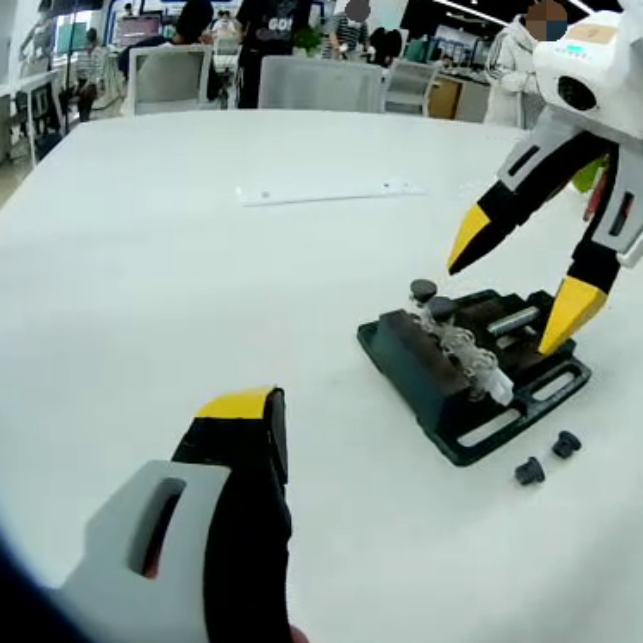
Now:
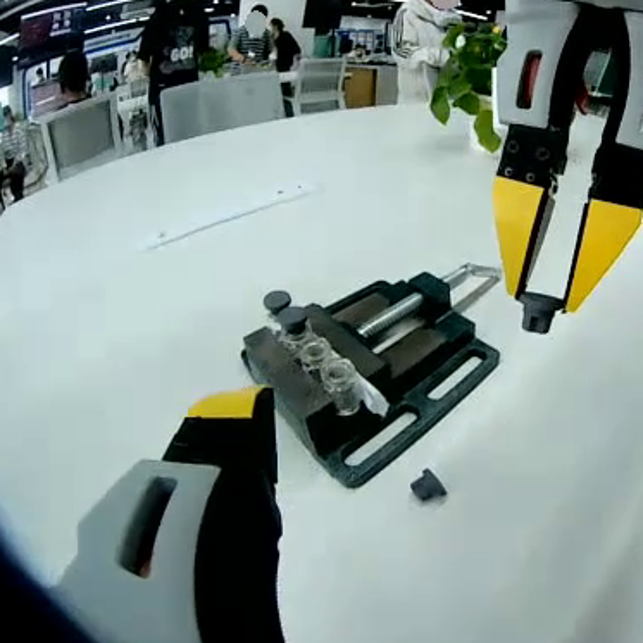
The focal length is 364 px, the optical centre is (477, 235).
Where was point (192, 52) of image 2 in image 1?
[290, 26]
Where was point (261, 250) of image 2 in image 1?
[371, 236]
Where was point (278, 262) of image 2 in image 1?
[390, 252]
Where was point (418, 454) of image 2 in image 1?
[520, 444]
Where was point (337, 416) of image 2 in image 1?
[466, 401]
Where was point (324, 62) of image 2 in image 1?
[416, 66]
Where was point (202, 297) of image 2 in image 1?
[312, 266]
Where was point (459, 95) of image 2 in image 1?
hidden
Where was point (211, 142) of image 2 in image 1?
[308, 118]
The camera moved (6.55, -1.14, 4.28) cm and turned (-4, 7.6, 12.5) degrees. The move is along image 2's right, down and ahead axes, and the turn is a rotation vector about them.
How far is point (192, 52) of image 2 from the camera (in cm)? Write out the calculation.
Match in image 1: (290, 26)
Lens distortion: too large to triangulate
Depth by eye ≈ 160.6 cm
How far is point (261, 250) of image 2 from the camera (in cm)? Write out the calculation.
Match in image 1: (371, 236)
Lens distortion: too large to triangulate
Depth by eye ≈ 36.5 cm
